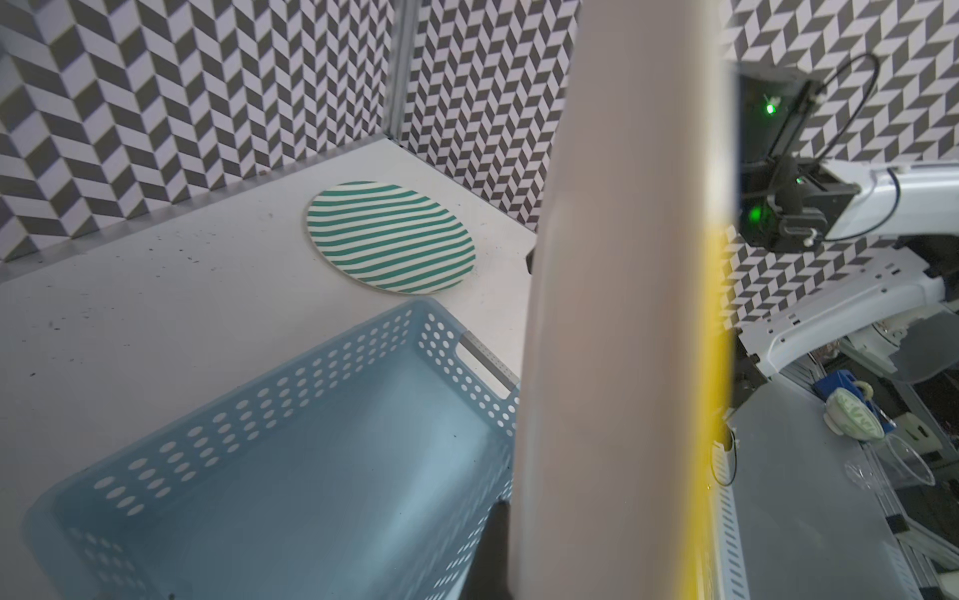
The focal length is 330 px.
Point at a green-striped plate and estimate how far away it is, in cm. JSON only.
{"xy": [387, 236], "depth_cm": 54.7}
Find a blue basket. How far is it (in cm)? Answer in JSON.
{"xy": [324, 486], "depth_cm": 30.9}
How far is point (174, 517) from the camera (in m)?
0.26
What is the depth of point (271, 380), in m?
0.28
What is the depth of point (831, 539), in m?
0.50
